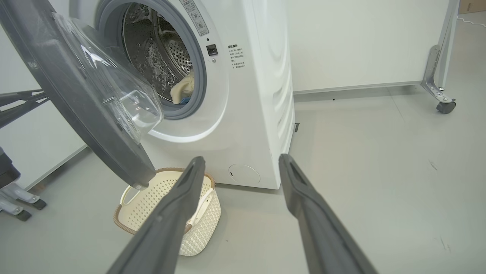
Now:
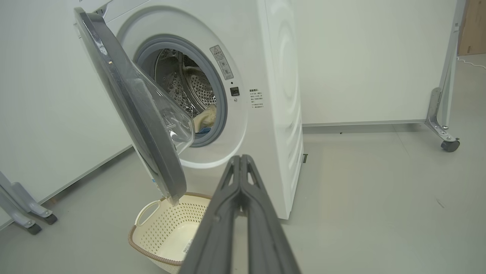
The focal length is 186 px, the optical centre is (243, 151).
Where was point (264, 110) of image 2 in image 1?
[246, 70]
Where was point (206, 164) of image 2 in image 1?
[189, 138]
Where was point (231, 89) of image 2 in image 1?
[208, 47]
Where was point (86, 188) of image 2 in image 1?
[73, 171]
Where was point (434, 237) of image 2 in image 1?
[427, 200]
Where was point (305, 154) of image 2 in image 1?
[297, 123]
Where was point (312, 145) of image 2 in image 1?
[304, 113]
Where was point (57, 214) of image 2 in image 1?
[45, 199]
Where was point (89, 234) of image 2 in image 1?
[80, 216]
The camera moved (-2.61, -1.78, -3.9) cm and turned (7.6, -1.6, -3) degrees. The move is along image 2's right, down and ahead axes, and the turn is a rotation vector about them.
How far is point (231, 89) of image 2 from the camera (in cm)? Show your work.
Match in image 1: (208, 47)
Lens distortion: small
Without the rotation = (208, 47) rotated by (-7.6, 1.6, 3) degrees = (220, 76)
Disparity in y = 76 − 89 = -13 px
Pixels from centre = 76 − 151 = -75 px
Depth = (focal length × move down − pixels from centre × move ahead) ÷ disparity = (186 × (-1.78) − (-75) × (-3.9)) ÷ (-13) = (-331.08 − 292.5) ÷ (-13) = -623.58 ÷ (-13) = 48.0 cm
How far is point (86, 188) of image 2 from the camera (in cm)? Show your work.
Match in image 1: (73, 171)
Lens distortion: small
Without the rotation = (73, 171) rotated by (-7.6, 1.6, 3) degrees = (78, 187)
Disparity in x = 78 − 86 = -8 px, too small to triangulate
Estimated depth ≈ 121.8 cm
